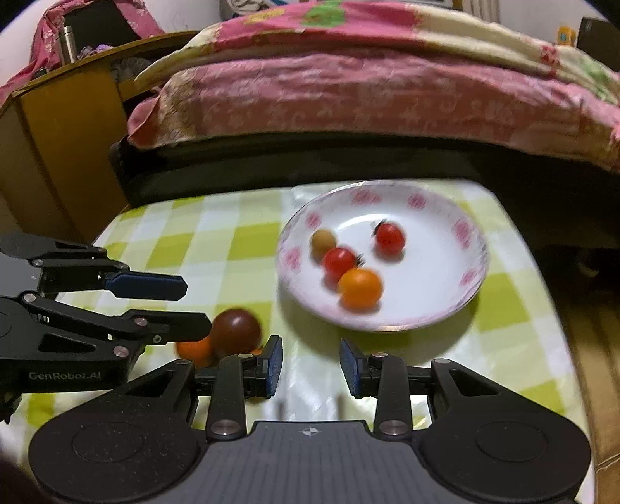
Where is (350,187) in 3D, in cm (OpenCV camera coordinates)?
(4.0, -9.3, 29.7)

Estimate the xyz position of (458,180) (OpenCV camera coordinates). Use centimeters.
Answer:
(18.6, -11.9, 32.2)

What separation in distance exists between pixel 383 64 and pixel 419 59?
0.05 metres

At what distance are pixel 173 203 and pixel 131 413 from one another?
1.290ft

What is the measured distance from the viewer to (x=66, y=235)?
0.57 meters

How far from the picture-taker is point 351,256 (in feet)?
0.75

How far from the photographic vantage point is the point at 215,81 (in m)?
0.30

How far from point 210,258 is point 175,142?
0.655ft

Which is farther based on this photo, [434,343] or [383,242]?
[383,242]

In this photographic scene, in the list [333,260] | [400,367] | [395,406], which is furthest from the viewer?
[333,260]

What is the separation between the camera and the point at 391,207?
29.2 centimetres

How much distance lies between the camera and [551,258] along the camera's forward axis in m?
0.56

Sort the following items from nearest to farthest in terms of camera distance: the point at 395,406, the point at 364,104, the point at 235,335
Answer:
the point at 395,406, the point at 235,335, the point at 364,104

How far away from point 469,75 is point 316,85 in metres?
0.19

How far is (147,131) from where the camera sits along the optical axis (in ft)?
1.11

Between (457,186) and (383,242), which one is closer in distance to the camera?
(383,242)

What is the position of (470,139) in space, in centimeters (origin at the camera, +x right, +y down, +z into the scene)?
(19.6, -16.7, 29.2)

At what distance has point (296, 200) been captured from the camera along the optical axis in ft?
1.11

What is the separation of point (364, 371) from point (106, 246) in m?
0.41

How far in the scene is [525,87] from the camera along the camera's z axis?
0.23 meters

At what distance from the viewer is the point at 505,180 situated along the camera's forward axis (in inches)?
12.22

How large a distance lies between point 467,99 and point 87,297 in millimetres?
526

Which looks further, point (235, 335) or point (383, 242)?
point (383, 242)
